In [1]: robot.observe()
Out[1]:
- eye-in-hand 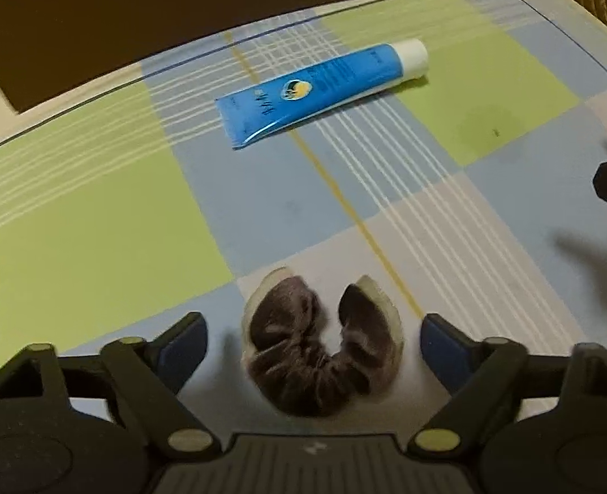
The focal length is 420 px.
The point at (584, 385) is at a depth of 7.1 cm.
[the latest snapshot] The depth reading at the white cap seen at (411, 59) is 23.4 cm.
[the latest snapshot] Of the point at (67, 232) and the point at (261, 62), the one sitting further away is the point at (261, 62).
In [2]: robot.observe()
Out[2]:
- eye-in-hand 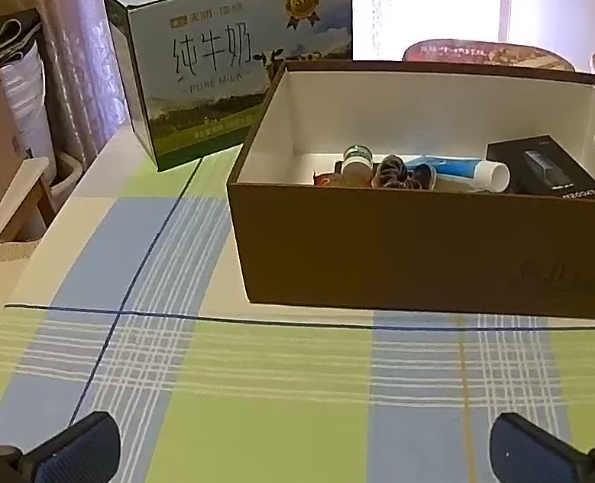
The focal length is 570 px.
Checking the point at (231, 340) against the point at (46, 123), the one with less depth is the point at (231, 340).
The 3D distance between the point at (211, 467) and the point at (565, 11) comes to 112.0 cm.
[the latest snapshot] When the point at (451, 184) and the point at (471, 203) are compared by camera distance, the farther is the point at (451, 184).
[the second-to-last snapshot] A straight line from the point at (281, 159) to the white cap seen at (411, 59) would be 10.2 cm long.
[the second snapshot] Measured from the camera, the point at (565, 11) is 103.4 cm away.
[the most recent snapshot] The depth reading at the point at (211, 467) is 34.7 cm.
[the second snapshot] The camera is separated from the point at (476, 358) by 40.2 cm.
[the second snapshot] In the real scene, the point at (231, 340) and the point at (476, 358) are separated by 18.7 cm, point to point.
